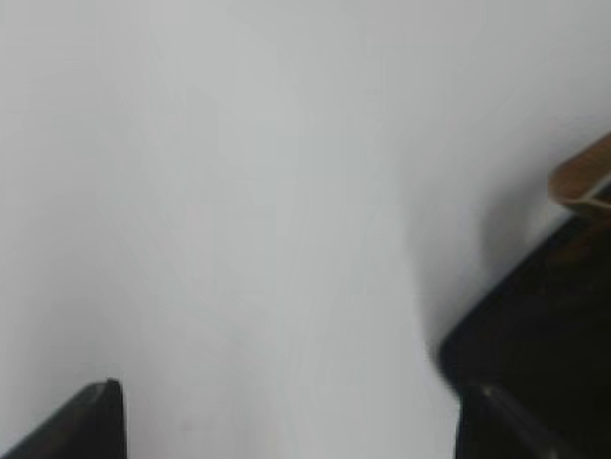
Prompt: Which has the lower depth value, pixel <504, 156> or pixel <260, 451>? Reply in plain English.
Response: Pixel <260, 451>, it seems.

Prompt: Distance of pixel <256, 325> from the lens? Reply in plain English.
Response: 351 millimeters from the camera.

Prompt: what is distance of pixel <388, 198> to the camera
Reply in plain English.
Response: It's 379 millimeters away.

